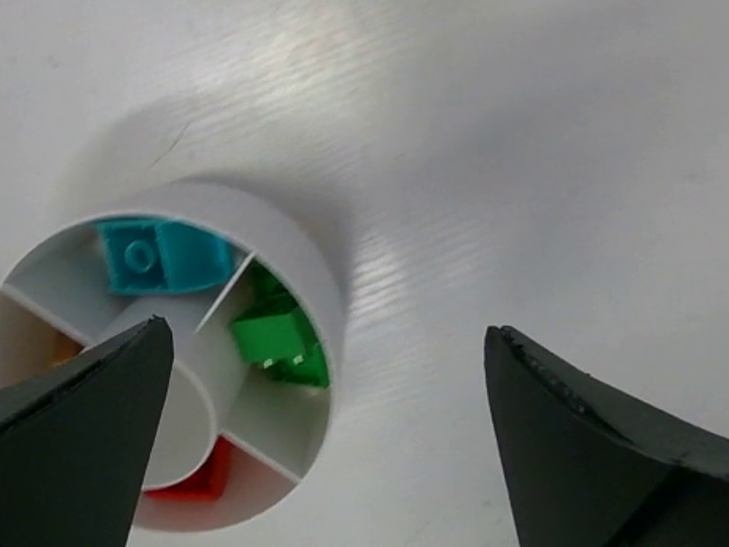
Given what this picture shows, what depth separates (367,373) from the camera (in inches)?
13.82

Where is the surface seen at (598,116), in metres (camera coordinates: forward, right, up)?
(0.301, 0.114, 0.077)

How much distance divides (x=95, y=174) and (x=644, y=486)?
311 mm

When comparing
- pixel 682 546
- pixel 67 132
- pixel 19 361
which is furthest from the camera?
pixel 67 132

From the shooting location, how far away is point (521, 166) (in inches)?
12.20

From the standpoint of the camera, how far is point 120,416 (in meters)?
0.119

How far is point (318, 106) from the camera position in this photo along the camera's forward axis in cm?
30.4

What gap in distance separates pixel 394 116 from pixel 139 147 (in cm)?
13.1

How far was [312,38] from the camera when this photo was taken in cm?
29.4

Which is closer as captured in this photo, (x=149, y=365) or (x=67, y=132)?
(x=149, y=365)

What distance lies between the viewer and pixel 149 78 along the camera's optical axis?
0.991ft

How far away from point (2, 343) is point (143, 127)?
0.124m

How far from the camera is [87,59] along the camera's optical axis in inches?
11.82

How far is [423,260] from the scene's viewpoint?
0.328 m

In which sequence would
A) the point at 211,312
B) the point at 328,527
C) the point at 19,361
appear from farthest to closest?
the point at 328,527 > the point at 19,361 > the point at 211,312

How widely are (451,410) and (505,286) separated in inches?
3.14

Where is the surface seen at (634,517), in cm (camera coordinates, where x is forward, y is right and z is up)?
(7.4, 3.2, -2.9)

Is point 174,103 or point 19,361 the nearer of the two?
point 19,361

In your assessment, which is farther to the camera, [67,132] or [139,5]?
[67,132]

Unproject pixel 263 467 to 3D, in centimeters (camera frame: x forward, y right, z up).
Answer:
(28.7, -4.7, -9.0)

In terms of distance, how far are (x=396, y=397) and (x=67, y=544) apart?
0.267 metres

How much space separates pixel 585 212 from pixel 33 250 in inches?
10.03

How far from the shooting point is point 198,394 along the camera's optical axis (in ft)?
0.743
